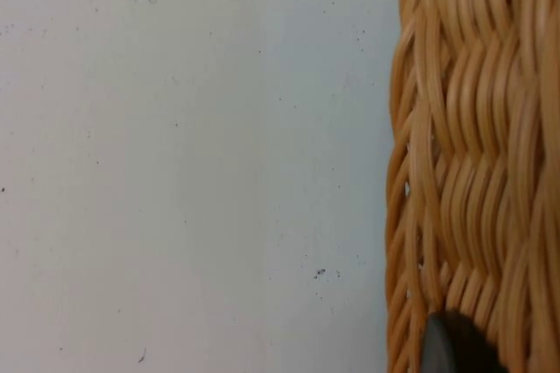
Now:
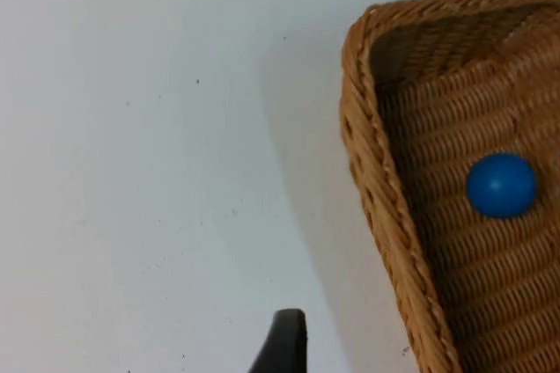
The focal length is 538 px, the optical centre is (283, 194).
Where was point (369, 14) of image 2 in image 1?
out of view
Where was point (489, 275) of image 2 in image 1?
hidden
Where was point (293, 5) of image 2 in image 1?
out of view
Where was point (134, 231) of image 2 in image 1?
out of view
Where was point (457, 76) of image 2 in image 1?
out of view
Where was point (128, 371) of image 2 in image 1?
out of view
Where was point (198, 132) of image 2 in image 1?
out of view
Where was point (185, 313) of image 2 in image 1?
[12, 132]
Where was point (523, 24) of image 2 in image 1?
out of view
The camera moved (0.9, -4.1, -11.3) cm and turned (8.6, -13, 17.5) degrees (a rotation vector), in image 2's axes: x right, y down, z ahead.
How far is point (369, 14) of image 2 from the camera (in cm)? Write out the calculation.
In image 1: out of view, so can't triangulate
Depth ≈ 33.4 cm
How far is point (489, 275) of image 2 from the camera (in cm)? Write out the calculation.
In image 1: hidden, so can't triangulate
Depth ≈ 40.1 cm
